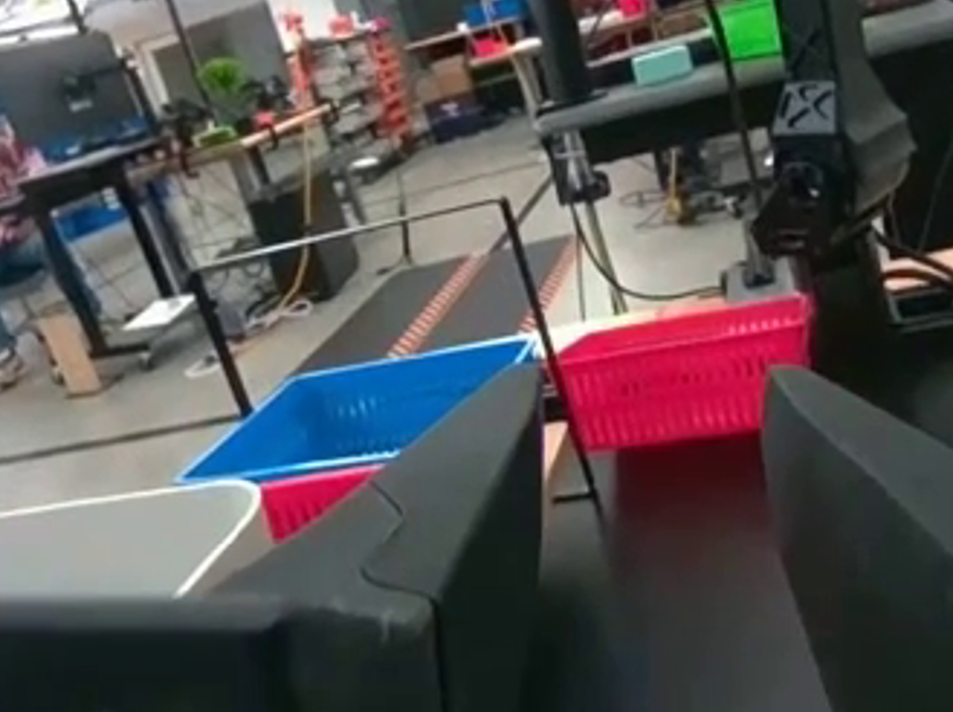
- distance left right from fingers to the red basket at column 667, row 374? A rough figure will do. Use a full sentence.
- The lateral offset of the red basket at column 667, row 374 from the gripper fingertips is 4 centimeters right.
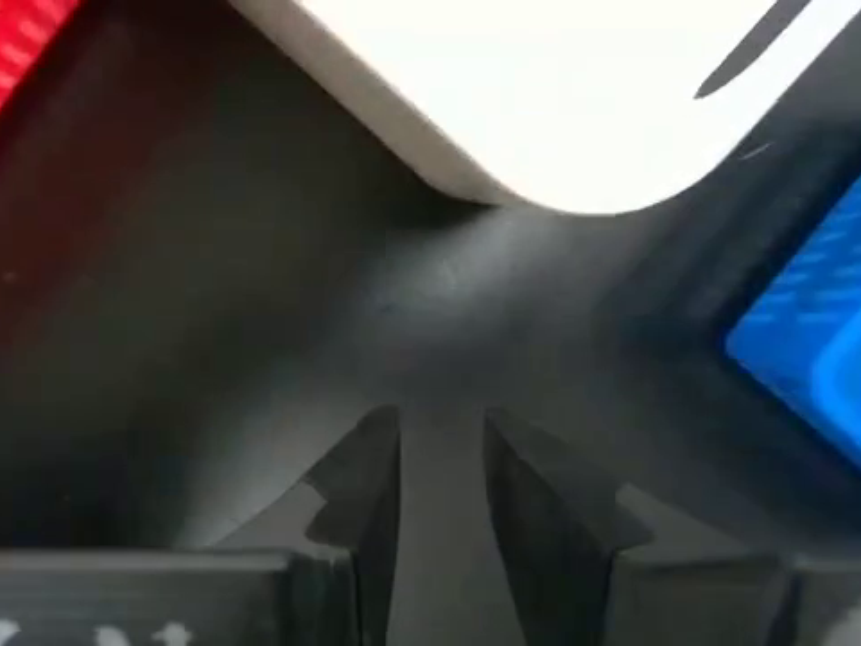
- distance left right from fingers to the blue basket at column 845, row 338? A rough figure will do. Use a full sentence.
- The lateral offset of the blue basket from the gripper fingertips is 9 centimeters right.
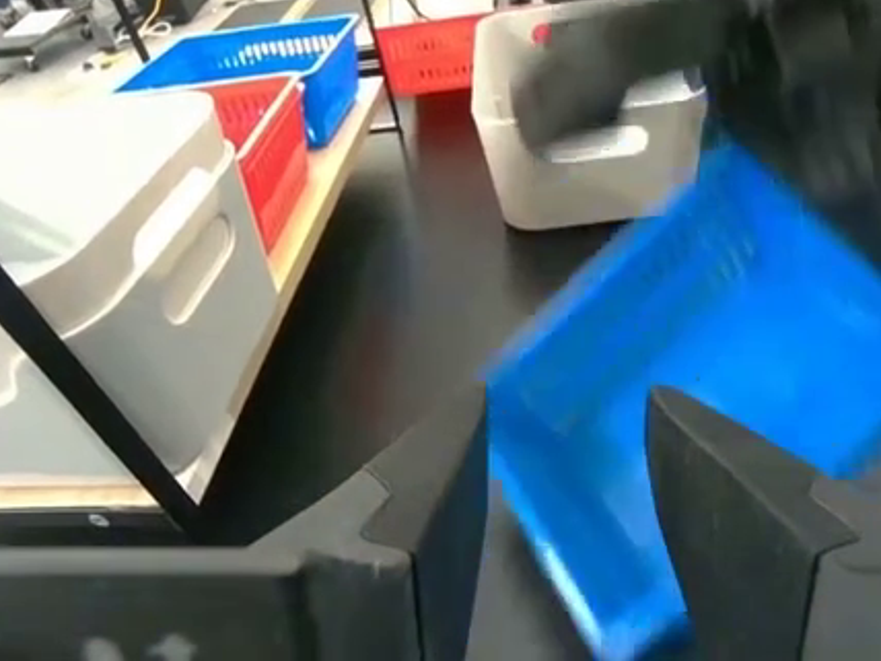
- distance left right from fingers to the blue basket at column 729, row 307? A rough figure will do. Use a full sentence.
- The lateral offset of the blue basket at column 729, row 307 from the gripper fingertips is 7 centimeters right.
